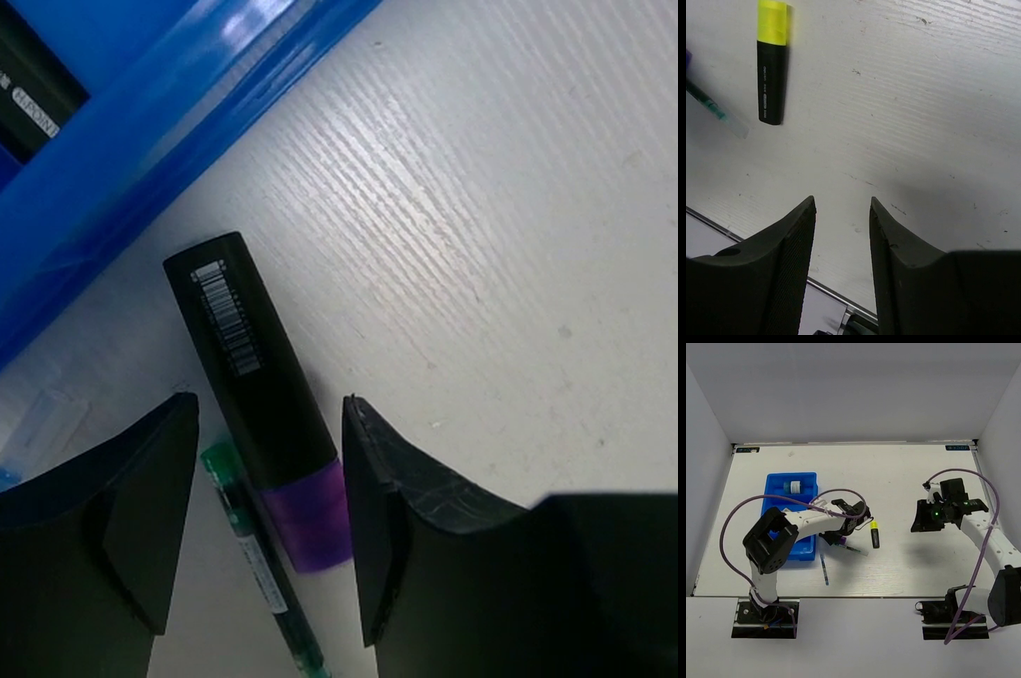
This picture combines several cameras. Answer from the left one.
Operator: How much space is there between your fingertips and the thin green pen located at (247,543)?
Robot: 5.5 cm, roughly.
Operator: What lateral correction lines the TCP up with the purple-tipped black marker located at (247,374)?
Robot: About 0.6 cm left.
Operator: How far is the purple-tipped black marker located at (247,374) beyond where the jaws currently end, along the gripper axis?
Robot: Close to 1.2 cm.
